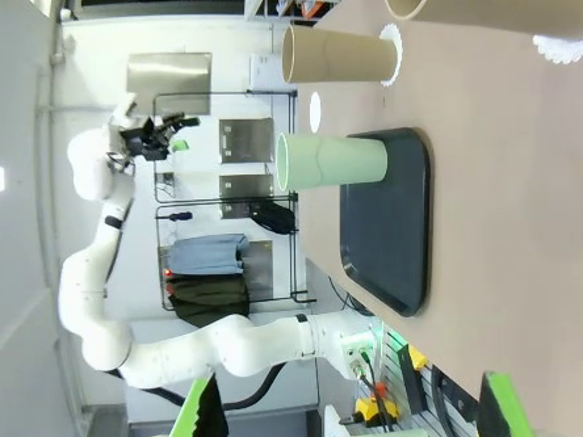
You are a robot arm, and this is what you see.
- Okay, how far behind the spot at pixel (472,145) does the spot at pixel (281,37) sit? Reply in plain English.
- Looks like 3890 mm.
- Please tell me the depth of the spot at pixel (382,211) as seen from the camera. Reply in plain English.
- 734 mm from the camera.
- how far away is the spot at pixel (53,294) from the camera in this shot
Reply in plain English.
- It's roughly 4014 mm from the lens.
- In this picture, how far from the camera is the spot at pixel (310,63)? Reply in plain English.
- It's about 625 mm away.
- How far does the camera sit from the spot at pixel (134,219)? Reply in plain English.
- 4363 mm.
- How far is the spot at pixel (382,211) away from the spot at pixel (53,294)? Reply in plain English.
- 4115 mm
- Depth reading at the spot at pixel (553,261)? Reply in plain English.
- The spot at pixel (553,261) sits about 367 mm away.
